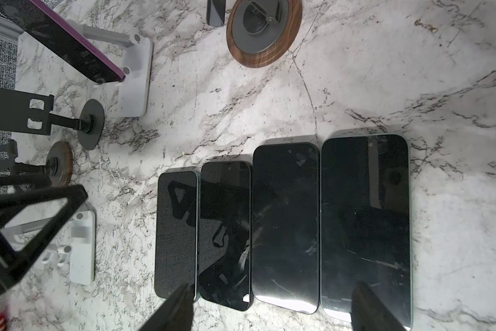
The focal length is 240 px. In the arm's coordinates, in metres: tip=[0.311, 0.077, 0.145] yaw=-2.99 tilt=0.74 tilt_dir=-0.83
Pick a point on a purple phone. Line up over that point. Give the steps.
Purple phone: at (6, 0)
Spot straight below the gripper: (333, 242)
Error right in the image ~ -0.290 m
Error up in the image ~ 0.223 m
Image right, in the arm's axes = (cos(yaw), sin(yaw)) = (cos(-2.99), sin(-2.99)) = (-0.989, -0.151)
Image up, in the arm's axes = (-sin(yaw), cos(yaw)) = (0.151, -0.989)
Move = error right * image right + error up * image up = -0.290 * (-0.989, -0.151) + 0.223 * (0.151, -0.989) = (0.320, -0.177) m
New position = tip + move = (0.311, 0.077) + (0.320, -0.177) = (0.631, -0.100) m
Distance to move = sqrt(0.320**2 + (-0.177)**2) = 0.366 m
Lined up to begin with (within 0.02 m)? 0.366 >= 0.02, so no
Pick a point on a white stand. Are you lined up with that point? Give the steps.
White stand: at (135, 44)
Spot straight below the gripper: (333, 242)
Error right in the image ~ -0.276 m
Error up in the image ~ 0.246 m
Image right, in the arm's axes = (cos(yaw), sin(yaw)) = (cos(-2.99), sin(-2.99)) = (-0.989, -0.151)
Image up, in the arm's axes = (-sin(yaw), cos(yaw)) = (0.151, -0.989)
Move = error right * image right + error up * image up = -0.276 * (-0.989, -0.151) + 0.246 * (0.151, -0.989) = (0.310, -0.202) m
New position = tip + move = (0.311, 0.077) + (0.310, -0.202) = (0.621, -0.125) m
Distance to move = sqrt(0.310**2 + (-0.202)**2) = 0.370 m
Lined up (within 0.02 m)? 0.370 >= 0.02, so no
